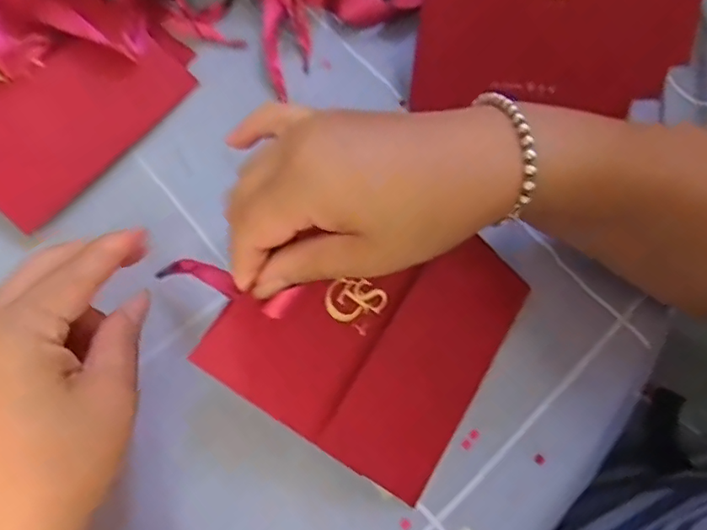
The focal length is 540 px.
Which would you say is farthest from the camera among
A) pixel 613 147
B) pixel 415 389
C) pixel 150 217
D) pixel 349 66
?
pixel 349 66

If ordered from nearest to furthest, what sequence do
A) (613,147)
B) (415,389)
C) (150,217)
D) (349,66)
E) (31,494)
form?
(31,494), (613,147), (415,389), (150,217), (349,66)

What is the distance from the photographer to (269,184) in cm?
20.9

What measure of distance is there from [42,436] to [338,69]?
27.3 centimetres

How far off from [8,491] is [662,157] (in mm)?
298

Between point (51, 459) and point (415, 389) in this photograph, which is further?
point (415, 389)

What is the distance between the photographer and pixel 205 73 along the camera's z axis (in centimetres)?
35.2

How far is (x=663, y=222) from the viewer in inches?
10.70

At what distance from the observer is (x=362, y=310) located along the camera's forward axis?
0.916ft

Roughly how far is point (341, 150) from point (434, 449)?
6.83 inches

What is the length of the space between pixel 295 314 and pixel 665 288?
0.20 metres

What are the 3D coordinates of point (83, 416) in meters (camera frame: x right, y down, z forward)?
(-0.102, 0.057, 0.202)

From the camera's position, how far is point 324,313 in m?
0.27

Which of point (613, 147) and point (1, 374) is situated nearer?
point (1, 374)

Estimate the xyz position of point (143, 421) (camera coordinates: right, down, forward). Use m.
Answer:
(-0.112, 0.084, 0.288)

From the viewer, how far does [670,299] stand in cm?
29.9

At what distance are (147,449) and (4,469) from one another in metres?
0.10

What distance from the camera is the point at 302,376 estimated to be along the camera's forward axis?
26.3 centimetres

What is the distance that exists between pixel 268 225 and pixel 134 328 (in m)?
0.09

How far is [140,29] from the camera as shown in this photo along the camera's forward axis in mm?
340

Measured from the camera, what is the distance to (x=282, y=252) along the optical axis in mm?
237

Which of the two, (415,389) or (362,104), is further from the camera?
(362,104)

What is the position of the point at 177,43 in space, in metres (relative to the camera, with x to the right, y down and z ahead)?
(-0.117, -0.147, 0.357)
